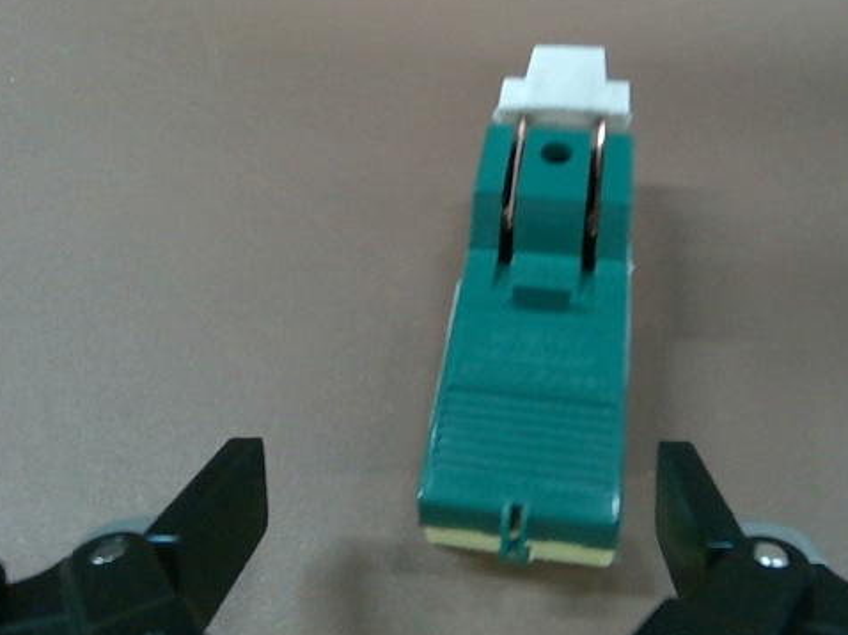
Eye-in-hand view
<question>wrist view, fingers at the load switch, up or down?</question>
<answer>up</answer>
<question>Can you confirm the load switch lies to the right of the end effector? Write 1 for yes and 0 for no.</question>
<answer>1</answer>
